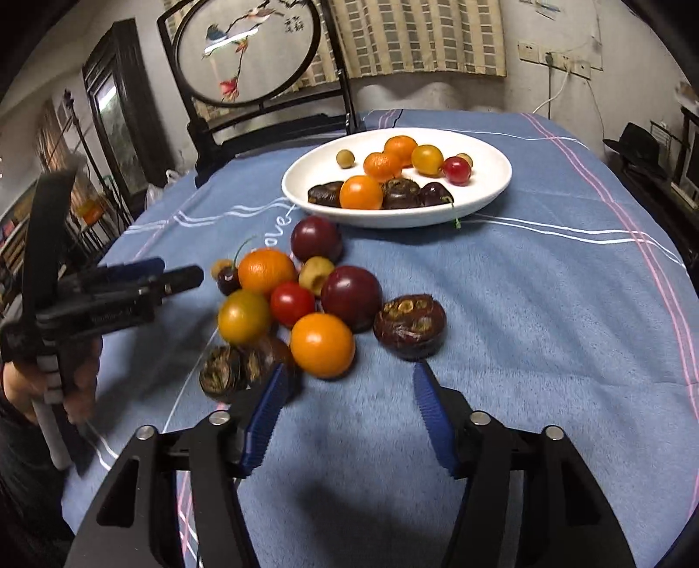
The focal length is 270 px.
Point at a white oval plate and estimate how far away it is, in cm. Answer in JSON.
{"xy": [489, 192], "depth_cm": 18.3}
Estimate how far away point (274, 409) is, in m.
0.096
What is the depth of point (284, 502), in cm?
10.3
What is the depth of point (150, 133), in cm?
99.9
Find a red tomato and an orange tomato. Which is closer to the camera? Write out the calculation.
Red tomato: at (292, 304), depth ≈ 16.3 cm
Orange tomato: at (322, 344), depth ≈ 13.2 cm
Compare the depths: 13.2 < 16.3
Answer: orange tomato
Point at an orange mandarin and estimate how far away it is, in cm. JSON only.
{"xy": [267, 271], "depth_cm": 17.8}
